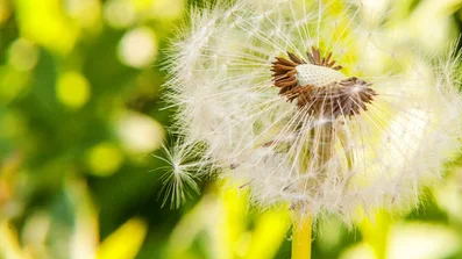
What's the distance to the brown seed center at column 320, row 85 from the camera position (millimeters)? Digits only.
146

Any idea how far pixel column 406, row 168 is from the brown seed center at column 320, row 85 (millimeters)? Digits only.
21

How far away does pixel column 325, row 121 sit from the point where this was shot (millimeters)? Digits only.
148

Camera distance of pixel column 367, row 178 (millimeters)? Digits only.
160

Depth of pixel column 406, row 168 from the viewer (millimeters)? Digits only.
159

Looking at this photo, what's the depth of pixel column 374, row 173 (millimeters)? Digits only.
161

